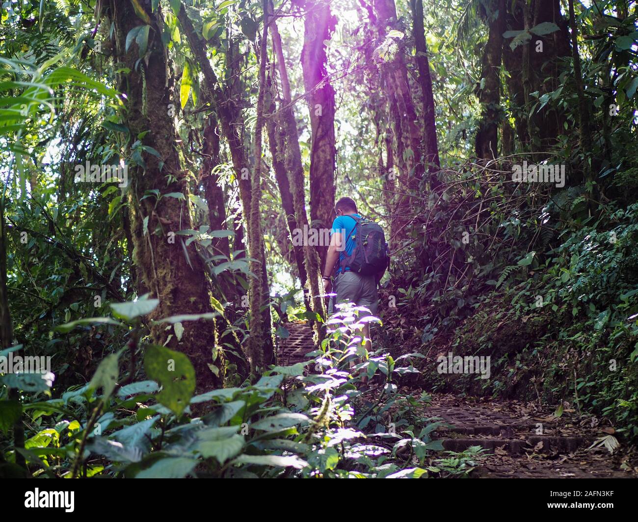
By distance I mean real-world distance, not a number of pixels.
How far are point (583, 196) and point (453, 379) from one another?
2447 mm

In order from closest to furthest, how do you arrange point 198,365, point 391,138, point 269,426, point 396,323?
point 269,426 → point 198,365 → point 396,323 → point 391,138

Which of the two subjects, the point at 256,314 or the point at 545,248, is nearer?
the point at 256,314

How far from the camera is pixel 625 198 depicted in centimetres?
548

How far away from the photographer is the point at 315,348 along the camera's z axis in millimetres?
5559

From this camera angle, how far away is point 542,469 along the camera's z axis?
3363 millimetres

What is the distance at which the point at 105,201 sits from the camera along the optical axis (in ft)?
15.9

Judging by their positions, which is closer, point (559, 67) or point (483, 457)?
point (483, 457)

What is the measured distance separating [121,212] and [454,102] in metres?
6.79

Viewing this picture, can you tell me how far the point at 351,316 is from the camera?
3.45 meters

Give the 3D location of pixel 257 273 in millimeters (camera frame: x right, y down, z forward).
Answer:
(-422, 87, 3648)

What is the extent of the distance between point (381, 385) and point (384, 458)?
2527 millimetres

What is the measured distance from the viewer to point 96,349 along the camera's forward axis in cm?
550

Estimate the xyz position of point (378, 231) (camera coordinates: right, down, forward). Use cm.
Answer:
(65, -33, 581)

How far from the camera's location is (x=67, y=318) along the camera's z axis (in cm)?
473

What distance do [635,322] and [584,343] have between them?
0.72 m

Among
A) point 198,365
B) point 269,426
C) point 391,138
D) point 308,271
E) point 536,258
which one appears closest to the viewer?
point 269,426

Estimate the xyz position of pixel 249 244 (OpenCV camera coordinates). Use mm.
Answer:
(-512, -125, 3893)

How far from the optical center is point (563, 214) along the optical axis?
20.0 feet

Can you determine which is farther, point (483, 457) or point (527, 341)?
point (527, 341)

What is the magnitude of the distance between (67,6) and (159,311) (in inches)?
127

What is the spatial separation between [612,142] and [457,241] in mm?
2276

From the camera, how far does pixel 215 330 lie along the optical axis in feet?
10.7
